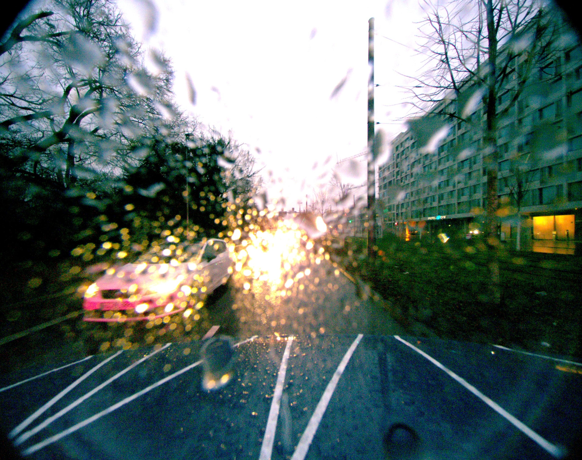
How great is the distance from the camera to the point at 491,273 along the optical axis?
7131 mm

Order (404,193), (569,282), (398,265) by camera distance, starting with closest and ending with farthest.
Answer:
1. (569,282)
2. (398,265)
3. (404,193)

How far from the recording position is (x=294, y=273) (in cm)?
801

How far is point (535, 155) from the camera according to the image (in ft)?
97.0

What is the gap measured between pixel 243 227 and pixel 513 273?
3073 cm

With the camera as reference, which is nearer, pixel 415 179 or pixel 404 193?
pixel 415 179

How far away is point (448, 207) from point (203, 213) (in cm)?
5207

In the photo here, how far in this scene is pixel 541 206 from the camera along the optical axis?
28775mm

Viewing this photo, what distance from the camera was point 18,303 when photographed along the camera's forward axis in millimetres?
5151

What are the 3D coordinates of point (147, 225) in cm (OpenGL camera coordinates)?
(-872, 39, -1230)

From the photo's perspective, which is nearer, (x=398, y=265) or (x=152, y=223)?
(x=398, y=265)

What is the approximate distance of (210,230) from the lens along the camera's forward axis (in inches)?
789

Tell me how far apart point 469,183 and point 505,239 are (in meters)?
16.4

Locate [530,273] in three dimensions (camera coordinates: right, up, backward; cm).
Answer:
(816, -141, -701)

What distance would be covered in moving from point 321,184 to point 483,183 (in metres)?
35.2

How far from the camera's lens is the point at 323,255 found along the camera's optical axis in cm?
1253

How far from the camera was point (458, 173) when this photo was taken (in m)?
43.4

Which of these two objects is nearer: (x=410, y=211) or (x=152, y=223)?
(x=152, y=223)

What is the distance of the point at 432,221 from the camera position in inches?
2161

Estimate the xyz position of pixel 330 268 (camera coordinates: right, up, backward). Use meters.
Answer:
(1.64, -1.54, -8.84)

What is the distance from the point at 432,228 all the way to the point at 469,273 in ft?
188

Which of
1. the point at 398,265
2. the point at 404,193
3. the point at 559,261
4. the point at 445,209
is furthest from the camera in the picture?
the point at 404,193

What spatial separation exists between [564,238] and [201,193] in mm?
46173
